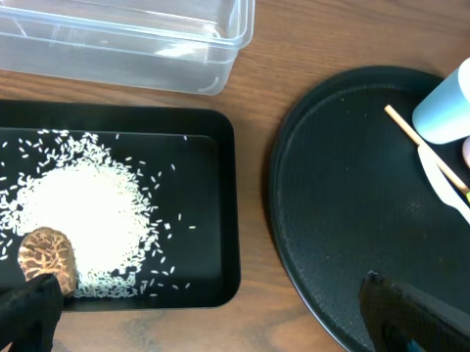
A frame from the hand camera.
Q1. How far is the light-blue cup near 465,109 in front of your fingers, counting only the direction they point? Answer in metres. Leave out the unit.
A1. 0.247

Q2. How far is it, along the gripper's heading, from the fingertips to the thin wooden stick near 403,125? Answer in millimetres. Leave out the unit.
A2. 305

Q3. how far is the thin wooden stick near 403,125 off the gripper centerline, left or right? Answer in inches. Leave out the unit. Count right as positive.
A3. +9.3

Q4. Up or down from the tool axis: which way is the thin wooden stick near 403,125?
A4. down

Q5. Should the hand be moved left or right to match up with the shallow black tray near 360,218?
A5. right

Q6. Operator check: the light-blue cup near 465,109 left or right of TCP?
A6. right

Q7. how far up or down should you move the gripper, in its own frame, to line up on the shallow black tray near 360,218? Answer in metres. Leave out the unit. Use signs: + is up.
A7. -0.120

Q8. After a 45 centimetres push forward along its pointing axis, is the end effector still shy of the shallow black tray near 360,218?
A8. nope

